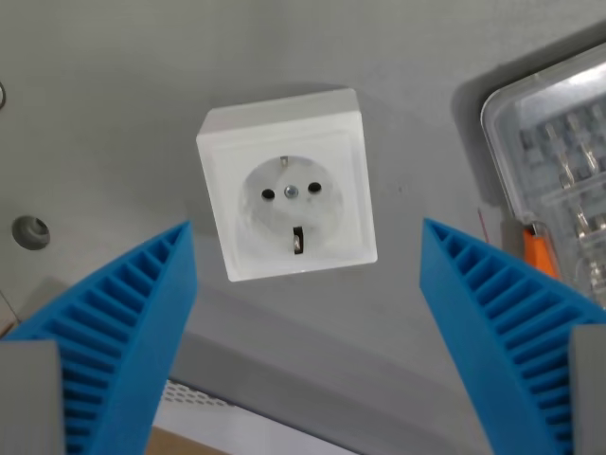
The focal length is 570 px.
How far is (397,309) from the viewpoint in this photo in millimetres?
291

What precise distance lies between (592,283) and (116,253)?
0.223 m

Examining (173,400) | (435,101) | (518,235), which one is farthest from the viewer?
(173,400)

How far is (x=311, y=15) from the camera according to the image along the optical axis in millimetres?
236

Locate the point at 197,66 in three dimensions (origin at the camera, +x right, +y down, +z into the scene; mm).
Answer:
(-46, -71, 244)

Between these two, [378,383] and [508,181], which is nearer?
[508,181]

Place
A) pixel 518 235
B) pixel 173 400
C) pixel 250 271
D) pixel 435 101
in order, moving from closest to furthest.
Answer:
pixel 250 271, pixel 435 101, pixel 518 235, pixel 173 400

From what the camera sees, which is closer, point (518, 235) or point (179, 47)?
point (179, 47)

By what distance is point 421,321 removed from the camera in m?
0.294

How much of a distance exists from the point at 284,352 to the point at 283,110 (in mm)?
134

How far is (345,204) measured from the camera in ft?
0.710

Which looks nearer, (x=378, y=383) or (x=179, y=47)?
(x=179, y=47)

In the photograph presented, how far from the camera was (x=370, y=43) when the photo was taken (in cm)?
24.0

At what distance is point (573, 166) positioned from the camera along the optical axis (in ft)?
0.802

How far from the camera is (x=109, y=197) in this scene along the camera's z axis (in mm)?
268

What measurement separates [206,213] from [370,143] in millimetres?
83

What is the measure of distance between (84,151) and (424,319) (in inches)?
7.19

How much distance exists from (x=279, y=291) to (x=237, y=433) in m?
0.077

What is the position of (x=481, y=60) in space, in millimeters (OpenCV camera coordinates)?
(74, -73, 242)

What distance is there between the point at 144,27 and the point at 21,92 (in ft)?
0.203

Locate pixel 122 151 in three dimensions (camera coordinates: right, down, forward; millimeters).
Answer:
(-83, -37, 259)

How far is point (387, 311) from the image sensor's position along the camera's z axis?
0.292 m

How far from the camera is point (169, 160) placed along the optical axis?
0.855ft
